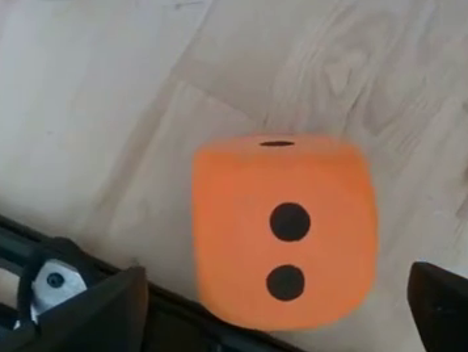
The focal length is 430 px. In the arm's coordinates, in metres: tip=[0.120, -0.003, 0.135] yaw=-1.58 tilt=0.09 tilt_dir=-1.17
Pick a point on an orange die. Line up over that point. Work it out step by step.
Orange die: at (283, 204)
Where the gripper would land: (247, 200)
Error right in the image ~ 0.015 m
Error up in the image ~ -0.002 m
Image right, in the arm's axes = (cos(yaw), sin(yaw)) = (cos(-1.58), sin(-1.58)) = (-0.009, -1.000)
Image up, in the arm's axes = (-sin(yaw), cos(yaw)) = (1.000, -0.009)
Move = error right * image right + error up * image up = 0.015 * (-0.009, -1.000) + (-0.002) * (1.000, -0.009) = (-0.002, -0.015) m
Goal = tip + move = (0.120, -0.003) + (-0.002, -0.015) = (0.118, -0.018) m
Length of the move = sqrt((-0.002)**2 + (-0.015)**2) = 0.015 m
Lined up before moving (within 0.02 m)? 0.015 < 0.02, so yes
